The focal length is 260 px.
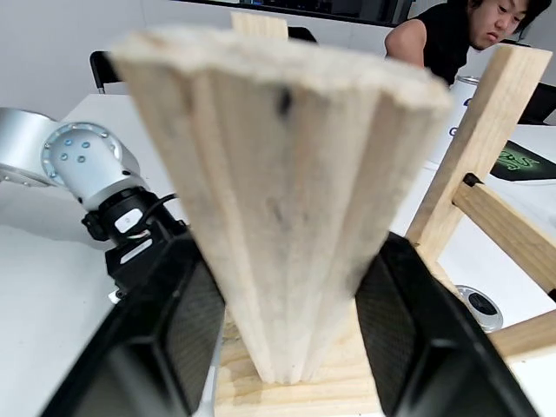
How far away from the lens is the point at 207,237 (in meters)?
0.061

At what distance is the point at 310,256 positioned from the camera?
6.3 cm

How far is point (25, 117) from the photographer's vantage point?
21.8 cm

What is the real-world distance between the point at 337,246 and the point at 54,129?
0.909ft

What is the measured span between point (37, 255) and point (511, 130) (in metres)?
0.437

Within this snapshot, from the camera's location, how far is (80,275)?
0.850 feet

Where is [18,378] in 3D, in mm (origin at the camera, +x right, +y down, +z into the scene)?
(-190, 113, 186)

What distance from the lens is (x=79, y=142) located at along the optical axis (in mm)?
222

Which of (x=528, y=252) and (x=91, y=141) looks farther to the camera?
(x=91, y=141)

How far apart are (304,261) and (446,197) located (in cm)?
19.1

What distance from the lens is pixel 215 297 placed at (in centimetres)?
7.3

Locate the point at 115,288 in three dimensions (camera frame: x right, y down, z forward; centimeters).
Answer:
(-15.6, 6.3, 25.1)

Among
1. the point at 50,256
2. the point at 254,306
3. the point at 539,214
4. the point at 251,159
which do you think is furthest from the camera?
the point at 539,214

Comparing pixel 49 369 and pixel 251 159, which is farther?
pixel 49 369

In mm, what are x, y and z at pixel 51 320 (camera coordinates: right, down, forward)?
(-194, 83, 223)

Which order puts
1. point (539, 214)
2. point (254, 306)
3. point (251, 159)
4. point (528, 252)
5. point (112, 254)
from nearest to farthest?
1. point (251, 159)
2. point (254, 306)
3. point (528, 252)
4. point (112, 254)
5. point (539, 214)

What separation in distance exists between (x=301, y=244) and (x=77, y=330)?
0.248 metres

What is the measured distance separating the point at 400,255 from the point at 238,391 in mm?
158

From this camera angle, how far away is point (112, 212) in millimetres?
223

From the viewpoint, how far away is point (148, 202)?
0.773ft

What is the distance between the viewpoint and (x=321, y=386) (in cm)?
17.4

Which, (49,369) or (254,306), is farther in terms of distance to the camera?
(49,369)
